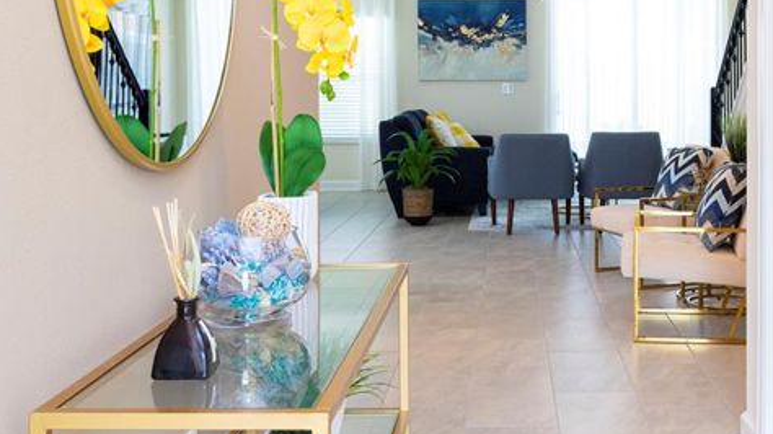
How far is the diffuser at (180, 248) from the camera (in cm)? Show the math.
Edge pixels: (175, 200), (174, 381)
Actual size ≈ 24.4 cm
Size in the image = √((175 − 174)² + (381 − 200)²) = 181 px
Focal length ≈ 1020 px
Depth = focal length × actual size / size in the image = 1020 × 24.4 / 181 = 137.5 cm
